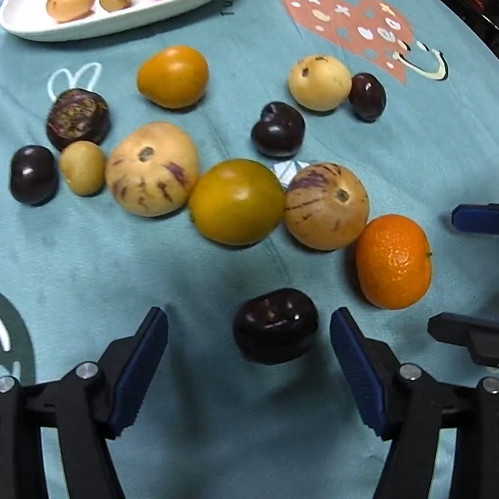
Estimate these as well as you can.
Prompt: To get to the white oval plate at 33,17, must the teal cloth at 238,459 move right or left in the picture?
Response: Left.

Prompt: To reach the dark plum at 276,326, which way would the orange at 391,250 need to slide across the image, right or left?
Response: Left.

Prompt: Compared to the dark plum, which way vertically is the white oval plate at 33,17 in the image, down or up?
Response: Up.

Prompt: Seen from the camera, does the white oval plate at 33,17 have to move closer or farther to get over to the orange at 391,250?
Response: Closer.

